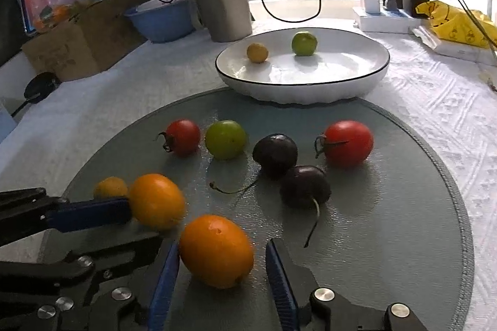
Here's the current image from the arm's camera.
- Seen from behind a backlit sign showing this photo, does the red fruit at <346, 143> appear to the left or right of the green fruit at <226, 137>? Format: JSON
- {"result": "left"}
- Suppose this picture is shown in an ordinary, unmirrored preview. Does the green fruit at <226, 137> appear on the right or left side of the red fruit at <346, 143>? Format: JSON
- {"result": "left"}
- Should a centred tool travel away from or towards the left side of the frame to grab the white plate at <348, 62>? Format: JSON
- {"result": "away from"}
